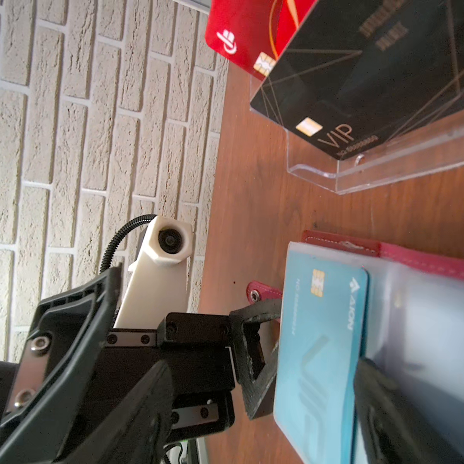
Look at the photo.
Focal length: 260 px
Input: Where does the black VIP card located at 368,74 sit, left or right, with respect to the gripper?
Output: right
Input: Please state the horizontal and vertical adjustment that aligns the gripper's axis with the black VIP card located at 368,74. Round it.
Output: 0.03 m to the right, 0.09 m up
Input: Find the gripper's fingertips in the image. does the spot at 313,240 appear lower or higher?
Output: higher
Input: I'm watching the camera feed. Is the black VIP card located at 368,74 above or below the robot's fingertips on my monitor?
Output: above
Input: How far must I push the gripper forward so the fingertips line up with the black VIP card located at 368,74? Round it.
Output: ~0.03 m
